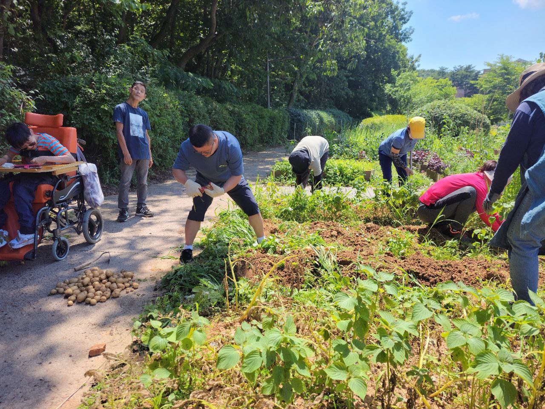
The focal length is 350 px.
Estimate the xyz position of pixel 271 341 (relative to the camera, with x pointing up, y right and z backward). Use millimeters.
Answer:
(-575, -6, -1466)

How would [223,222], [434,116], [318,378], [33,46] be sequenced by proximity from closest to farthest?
[318,378] < [223,222] < [33,46] < [434,116]

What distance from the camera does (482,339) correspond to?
4.90ft

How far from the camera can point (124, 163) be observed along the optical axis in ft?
17.0

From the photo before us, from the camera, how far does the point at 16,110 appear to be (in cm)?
512

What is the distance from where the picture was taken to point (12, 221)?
3.44 meters

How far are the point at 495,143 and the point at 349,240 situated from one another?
567cm

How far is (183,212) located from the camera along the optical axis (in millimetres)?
5715

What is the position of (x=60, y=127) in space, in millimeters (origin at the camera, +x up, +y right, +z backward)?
(954, -2620, -4305)

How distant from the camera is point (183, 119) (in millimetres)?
9602

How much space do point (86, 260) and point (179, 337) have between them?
269 centimetres

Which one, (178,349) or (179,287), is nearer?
(178,349)

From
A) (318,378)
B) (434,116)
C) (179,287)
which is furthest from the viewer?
(434,116)

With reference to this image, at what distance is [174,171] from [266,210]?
1.67 m

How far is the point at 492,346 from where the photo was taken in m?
1.40

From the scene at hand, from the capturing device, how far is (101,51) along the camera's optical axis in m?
9.70

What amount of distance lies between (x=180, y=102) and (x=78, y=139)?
5.51 metres

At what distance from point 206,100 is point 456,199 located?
9519mm

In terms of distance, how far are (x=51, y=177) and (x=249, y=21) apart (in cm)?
1147

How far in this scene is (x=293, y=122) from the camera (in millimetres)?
21109

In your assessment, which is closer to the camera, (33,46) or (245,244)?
(245,244)

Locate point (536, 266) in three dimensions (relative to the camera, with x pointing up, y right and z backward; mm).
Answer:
(-419, 1786, -2357)

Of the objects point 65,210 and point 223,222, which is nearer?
point 65,210
